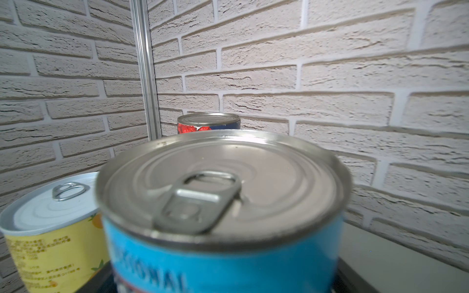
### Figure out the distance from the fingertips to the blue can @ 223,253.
The blue can @ 223,253 is 70 mm away.

